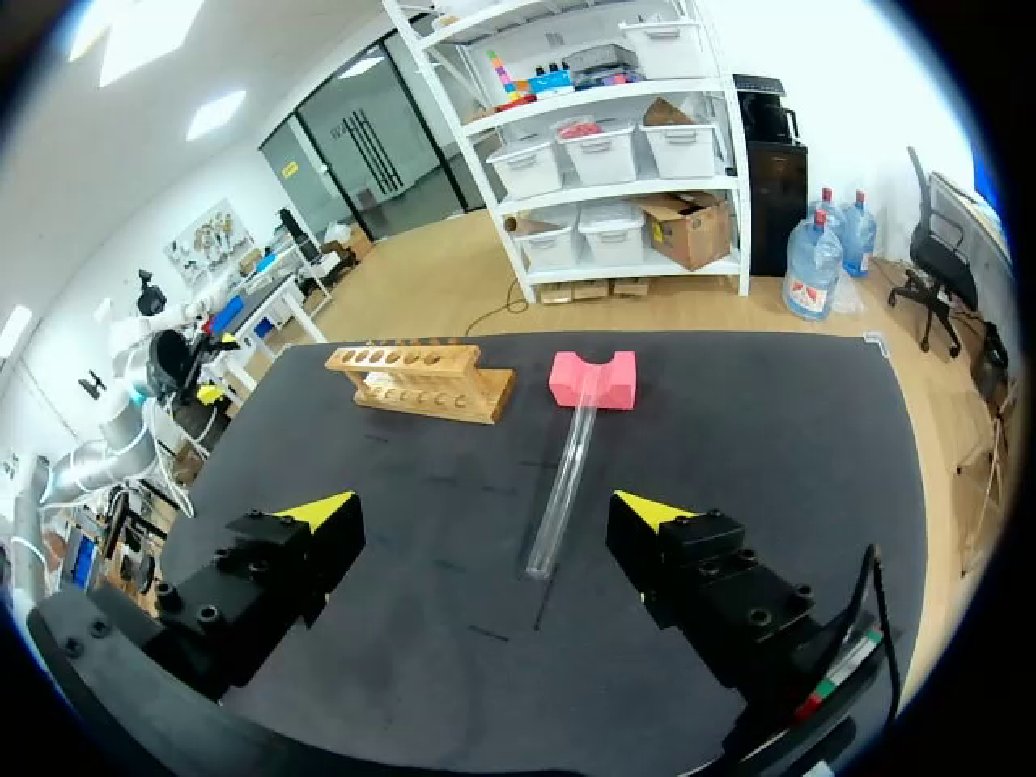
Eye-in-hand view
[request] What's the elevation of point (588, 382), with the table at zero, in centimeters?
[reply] 2.3 cm.
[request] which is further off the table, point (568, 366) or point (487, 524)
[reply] Point (568, 366).
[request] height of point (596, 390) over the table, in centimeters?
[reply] 1.9 cm.
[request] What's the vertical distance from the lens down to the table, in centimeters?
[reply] 28.0 cm.
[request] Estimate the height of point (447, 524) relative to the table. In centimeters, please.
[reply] 0.0 cm.
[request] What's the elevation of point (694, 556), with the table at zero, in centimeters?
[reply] 19.5 cm.
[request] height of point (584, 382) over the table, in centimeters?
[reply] 2.3 cm.
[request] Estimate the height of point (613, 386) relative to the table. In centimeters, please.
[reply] 3.4 cm.
